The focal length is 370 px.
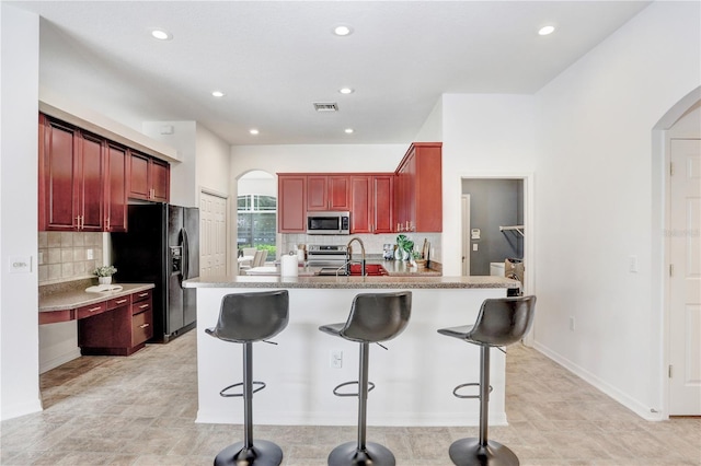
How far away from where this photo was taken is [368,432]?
2484mm

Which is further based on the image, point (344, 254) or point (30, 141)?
point (344, 254)

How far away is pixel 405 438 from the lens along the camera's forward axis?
2412 millimetres

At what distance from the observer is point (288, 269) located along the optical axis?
276 centimetres

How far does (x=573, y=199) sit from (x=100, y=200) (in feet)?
15.6

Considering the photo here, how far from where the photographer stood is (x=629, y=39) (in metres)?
2.83

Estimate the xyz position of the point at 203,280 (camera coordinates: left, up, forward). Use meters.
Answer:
(0.99, -0.32, 2.53)

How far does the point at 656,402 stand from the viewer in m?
2.63

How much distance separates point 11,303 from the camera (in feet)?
8.62

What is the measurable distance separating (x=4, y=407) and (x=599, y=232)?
4.73 m

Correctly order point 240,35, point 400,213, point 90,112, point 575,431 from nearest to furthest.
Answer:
point 575,431 → point 240,35 → point 90,112 → point 400,213

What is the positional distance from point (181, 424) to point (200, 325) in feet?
2.26

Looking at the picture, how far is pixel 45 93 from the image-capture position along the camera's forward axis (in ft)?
9.79

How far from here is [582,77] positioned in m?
3.40

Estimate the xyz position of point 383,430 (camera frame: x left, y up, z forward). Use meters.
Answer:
(-0.22, -1.33, 2.51)

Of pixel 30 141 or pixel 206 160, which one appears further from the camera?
pixel 206 160

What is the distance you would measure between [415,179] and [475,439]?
106 inches

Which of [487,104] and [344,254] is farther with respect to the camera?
[344,254]

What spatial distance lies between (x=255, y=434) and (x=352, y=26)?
2.99 metres

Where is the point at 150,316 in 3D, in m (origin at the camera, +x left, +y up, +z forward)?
(2.38, -1.00, 4.45)

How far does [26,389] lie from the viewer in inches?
106

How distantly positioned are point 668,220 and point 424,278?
1809 millimetres

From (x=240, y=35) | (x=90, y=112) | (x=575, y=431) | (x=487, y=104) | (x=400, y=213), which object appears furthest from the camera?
(x=400, y=213)
